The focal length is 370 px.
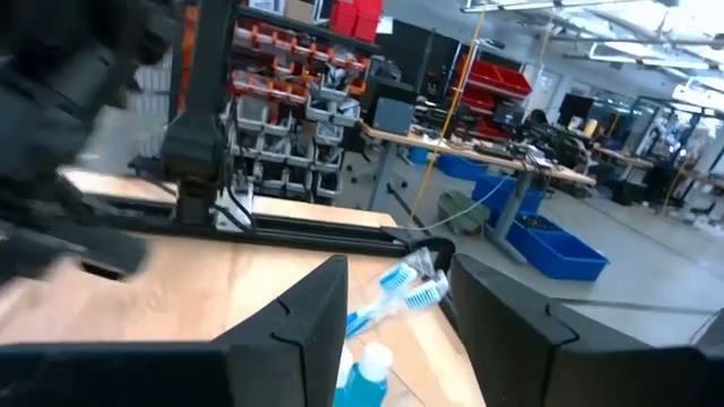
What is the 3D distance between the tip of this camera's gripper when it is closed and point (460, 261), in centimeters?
1.9

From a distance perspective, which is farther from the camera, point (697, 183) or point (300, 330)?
point (697, 183)

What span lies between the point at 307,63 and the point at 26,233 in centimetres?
198.7

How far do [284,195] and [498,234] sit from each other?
1846 millimetres

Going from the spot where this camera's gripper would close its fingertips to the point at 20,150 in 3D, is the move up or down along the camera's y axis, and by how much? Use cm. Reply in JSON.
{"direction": "up", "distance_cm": 4.8}

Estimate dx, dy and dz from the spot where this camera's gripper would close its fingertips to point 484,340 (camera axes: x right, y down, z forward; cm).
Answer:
(1.7, 1.2, -2.6)

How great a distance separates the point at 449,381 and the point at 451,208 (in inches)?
109.67

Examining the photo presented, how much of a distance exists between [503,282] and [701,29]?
6.247 metres

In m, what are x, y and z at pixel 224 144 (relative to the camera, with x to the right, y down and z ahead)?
(-0.194, -0.086, 0.509)

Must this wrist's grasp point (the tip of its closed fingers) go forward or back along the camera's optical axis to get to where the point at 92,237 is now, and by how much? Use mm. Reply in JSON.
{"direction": "forward", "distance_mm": 107}

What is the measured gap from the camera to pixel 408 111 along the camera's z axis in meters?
2.205

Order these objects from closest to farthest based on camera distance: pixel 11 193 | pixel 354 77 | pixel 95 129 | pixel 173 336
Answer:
pixel 11 193 → pixel 95 129 → pixel 173 336 → pixel 354 77

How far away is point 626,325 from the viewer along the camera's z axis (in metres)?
2.379

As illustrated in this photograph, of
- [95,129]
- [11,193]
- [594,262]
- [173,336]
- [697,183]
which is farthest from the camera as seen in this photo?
[697,183]

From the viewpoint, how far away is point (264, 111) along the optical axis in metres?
2.040

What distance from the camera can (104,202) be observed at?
1.714 ft

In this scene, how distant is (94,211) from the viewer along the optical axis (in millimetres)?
491

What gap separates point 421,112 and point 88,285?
91.37 inches

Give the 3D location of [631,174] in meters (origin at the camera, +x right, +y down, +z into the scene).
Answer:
(3.794, -0.438, 5.109)

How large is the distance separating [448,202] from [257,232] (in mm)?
2764

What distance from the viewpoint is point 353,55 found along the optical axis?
202.5 centimetres

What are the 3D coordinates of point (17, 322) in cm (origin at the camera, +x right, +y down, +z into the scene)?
(-32.6, 11.1, 34.1)

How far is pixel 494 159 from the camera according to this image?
2.406m

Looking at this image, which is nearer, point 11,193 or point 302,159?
point 11,193

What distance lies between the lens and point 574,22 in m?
4.825

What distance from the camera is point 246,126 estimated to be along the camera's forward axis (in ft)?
6.621

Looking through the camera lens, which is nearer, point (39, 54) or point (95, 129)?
point (39, 54)
